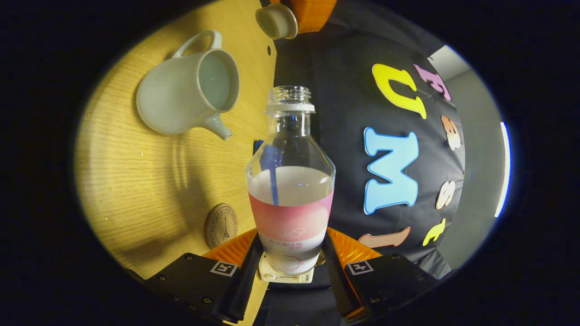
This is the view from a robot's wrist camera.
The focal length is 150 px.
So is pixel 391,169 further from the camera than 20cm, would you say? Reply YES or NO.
YES

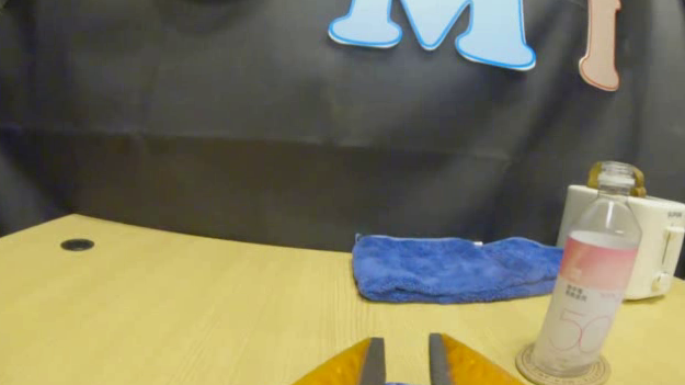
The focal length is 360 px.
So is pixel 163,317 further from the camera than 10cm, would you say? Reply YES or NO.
YES

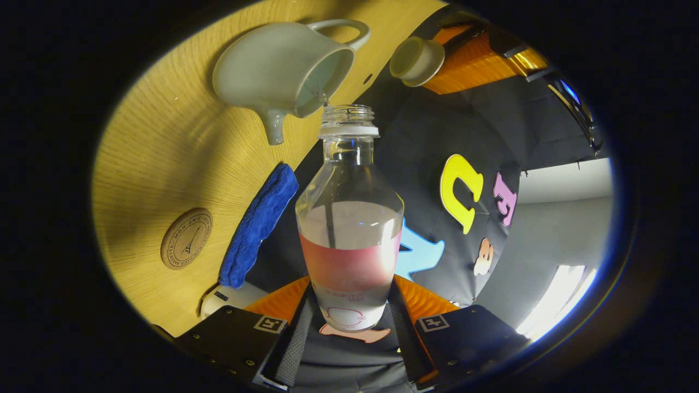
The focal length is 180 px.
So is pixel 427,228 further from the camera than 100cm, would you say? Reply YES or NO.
NO

